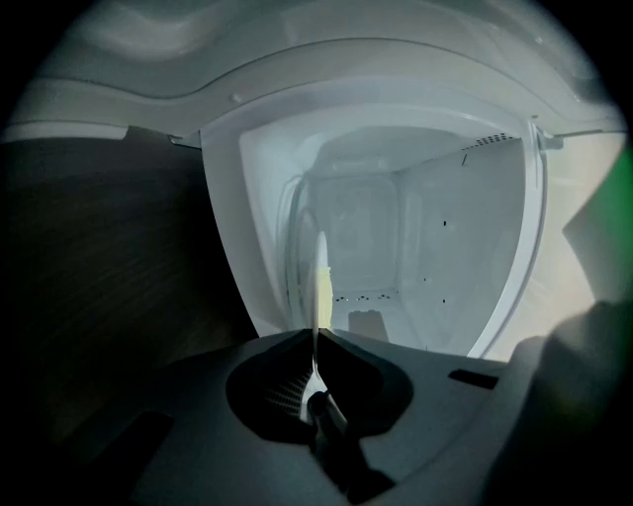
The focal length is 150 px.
Weighing the spot at pixel <308, 151> against the spot at pixel <189, 314> for camera distance, the nearer is the spot at pixel <189, 314>.
From where the picture was taken, the spot at pixel <180, 194> is about 7.4 cm away.
The spot at pixel <435, 217> has a depth from the camera of 18.9 cm.
Of the two, the spot at pixel <236, 185> and the spot at pixel <345, 300>, the one nearest the camera is the spot at pixel <236, 185>.
The distance from the spot at pixel <236, 185> to the spot at pixel <200, 136> is 4.1 cm.
